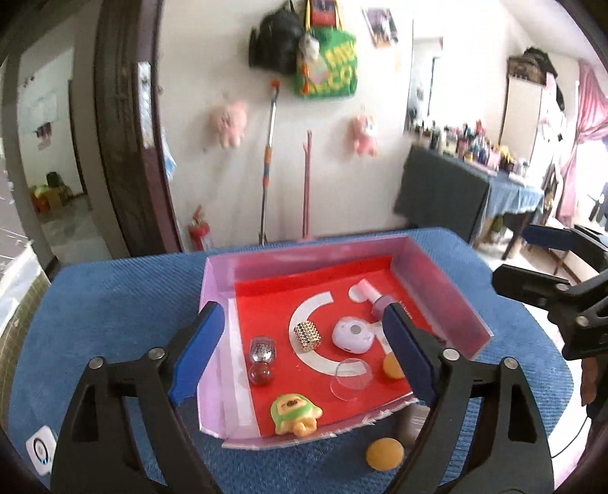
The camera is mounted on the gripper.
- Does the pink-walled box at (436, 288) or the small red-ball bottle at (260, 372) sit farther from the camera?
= pink-walled box
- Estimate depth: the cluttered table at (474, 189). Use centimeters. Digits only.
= 94.5
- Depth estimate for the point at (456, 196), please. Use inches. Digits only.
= 42.2
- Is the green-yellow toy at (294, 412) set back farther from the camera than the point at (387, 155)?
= no
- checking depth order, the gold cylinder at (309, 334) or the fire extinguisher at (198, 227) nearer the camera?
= gold cylinder
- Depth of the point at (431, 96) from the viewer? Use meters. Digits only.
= 1.206
